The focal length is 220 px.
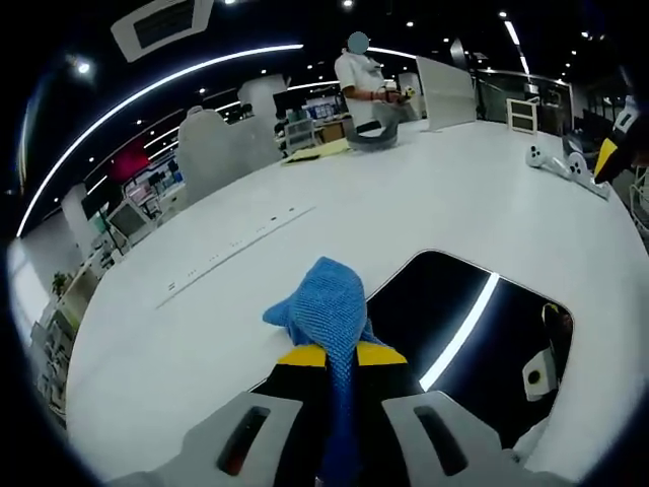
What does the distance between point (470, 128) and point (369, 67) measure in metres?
0.790

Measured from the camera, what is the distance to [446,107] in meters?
0.794

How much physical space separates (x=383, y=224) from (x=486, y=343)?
0.177 metres

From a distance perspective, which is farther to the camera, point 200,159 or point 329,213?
point 200,159

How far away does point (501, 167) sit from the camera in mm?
324

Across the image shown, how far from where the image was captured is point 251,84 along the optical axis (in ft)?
13.674

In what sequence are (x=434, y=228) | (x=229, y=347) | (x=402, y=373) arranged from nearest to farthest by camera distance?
(x=402, y=373) → (x=229, y=347) → (x=434, y=228)

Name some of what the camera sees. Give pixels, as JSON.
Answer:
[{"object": "dark rounded-rectangle mirror", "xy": [477, 325]}]

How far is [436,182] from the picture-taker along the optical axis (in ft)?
1.048

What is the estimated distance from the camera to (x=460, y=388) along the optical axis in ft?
0.284

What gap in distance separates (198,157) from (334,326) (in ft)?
3.125

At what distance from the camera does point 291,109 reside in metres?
3.473

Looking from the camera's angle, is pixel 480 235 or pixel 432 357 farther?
pixel 480 235

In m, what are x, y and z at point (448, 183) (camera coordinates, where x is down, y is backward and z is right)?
(-0.108, -0.309, 0.184)

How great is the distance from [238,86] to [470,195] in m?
6.421

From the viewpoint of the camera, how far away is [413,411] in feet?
0.159

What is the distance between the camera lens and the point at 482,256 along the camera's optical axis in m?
0.168

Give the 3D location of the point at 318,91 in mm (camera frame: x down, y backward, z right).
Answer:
(-4481, -4932, -528)
